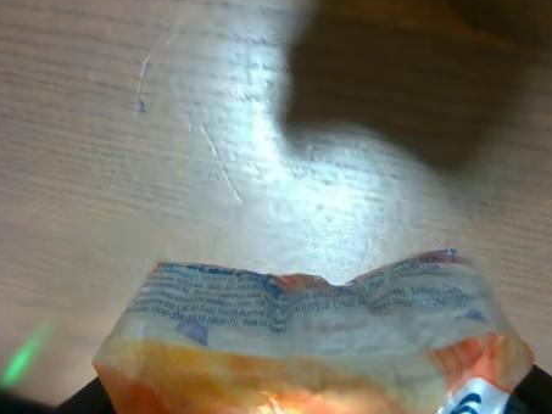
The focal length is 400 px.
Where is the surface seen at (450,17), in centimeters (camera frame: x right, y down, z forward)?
(4.0, -4.3, 8.7)

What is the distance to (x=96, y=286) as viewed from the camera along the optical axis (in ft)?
0.672

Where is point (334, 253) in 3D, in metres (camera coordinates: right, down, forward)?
(0.022, 0.018, 0.148)

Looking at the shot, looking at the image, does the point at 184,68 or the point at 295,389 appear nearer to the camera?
the point at 295,389

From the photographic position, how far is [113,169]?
0.145 meters

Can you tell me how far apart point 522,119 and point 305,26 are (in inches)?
2.38

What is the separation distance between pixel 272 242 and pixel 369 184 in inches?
1.86

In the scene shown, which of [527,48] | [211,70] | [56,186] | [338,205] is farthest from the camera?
[56,186]

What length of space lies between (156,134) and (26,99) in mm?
44

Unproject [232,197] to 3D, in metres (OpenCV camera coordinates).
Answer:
(-0.015, -0.003, 0.141)

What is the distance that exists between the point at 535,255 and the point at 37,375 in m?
0.355

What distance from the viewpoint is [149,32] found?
10.7cm

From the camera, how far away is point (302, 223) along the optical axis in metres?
0.141

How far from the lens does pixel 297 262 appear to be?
0.513 feet

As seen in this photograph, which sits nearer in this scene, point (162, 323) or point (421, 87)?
point (162, 323)

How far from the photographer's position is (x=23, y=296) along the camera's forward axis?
230 mm

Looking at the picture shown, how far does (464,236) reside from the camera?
128mm

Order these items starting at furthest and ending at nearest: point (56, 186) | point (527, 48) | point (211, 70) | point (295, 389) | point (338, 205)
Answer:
point (56, 186) > point (338, 205) > point (211, 70) > point (527, 48) > point (295, 389)

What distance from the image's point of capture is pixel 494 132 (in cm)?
10.2

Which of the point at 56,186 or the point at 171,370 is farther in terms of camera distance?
the point at 56,186

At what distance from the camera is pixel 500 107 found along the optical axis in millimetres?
97

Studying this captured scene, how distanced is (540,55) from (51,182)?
0.165 metres
